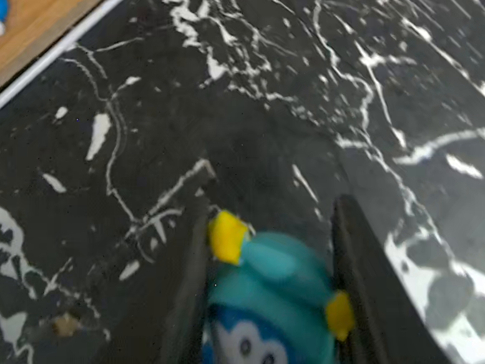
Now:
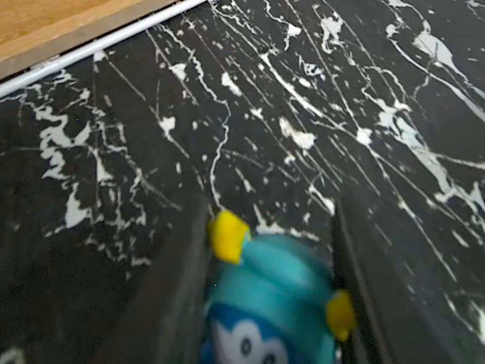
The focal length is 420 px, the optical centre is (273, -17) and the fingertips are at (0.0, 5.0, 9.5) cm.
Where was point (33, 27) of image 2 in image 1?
out of view
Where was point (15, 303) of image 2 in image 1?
[194, 131]
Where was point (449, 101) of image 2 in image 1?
out of view
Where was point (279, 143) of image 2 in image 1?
out of view
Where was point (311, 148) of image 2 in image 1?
out of view
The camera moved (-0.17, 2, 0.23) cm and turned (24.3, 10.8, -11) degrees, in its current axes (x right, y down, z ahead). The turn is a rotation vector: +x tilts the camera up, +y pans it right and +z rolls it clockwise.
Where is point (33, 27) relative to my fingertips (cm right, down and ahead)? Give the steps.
Same point in image 1: out of view, so can't triangulate
Depth ~ 15.0 cm
Right of the camera = (x - centre x) * depth / focal length = (33 - 273) * 15.0 / 420 = -8.6 cm
Down from the camera = (y - centre y) * depth / focal length = (27 - (-17)) * 15.0 / 420 = 1.6 cm
Offset = (right, down, depth) - fingertips = (-8.6, 1.6, 15.0) - (0.0, 5.0, 9.5) = (-8.6, -3.4, 5.5) cm
Between the fingers? no
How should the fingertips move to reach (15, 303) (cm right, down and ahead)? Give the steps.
Same point in image 1: (194, 131)
Lens distortion: small
Corrected for the turn = (194, 131) rotated by (-24.3, -10.8, 11) degrees = (8, 370)
Shift in y = 370 - 303 = 67 px
Pixels from centre = 370 - (-17) = 387 px
Depth = (focal length * move down - pixels from centre * move ahead) / shift = (420 * 2 - 387 * 0.23) / 67 = (840 - 89.01) / 67 = 750.99 / 67 = 11.2 cm
Right of the camera ~ -6.9 cm
Down from the camera ~ 8.0 cm
Offset = (right, down, depth) - fingertips = (-6.9, 8.0, 11.2) - (0.0, 5.0, 9.5) = (-6.9, 3.0, 1.7) cm
Between the fingers? no
